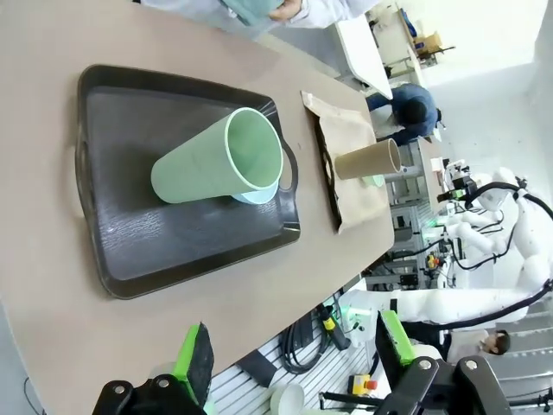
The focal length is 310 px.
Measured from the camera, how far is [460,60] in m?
3.441

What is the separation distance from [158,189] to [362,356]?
1.100 m

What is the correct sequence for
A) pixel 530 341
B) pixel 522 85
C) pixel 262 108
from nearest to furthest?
pixel 262 108 → pixel 530 341 → pixel 522 85

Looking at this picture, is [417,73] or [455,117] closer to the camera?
[417,73]

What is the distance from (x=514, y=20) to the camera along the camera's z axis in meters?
2.887

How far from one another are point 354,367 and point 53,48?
1.273m

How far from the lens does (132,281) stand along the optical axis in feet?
1.135

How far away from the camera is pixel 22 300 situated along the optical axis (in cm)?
23.9

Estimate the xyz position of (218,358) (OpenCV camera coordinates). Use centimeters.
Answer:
(-8.9, 22.0, 43.8)

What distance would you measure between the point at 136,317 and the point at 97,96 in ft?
0.922

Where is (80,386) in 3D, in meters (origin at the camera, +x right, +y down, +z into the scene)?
(-0.223, 0.196, 0.269)

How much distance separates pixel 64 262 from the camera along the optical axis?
0.286m

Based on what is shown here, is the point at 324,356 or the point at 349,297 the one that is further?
the point at 349,297

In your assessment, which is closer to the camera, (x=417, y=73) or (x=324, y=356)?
(x=324, y=356)

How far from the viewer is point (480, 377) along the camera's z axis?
0.074m

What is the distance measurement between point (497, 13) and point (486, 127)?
1.792 meters

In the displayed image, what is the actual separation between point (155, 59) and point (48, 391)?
0.464 metres

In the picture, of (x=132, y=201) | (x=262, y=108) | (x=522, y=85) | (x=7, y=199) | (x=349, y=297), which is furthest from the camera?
(x=522, y=85)

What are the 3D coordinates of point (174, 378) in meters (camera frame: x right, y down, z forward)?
(-0.034, 0.054, 0.090)

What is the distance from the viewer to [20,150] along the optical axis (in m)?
0.254

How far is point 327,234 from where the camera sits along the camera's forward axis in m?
0.737

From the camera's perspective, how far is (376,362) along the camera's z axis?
48.69 inches

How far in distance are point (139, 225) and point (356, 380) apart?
3.307 ft
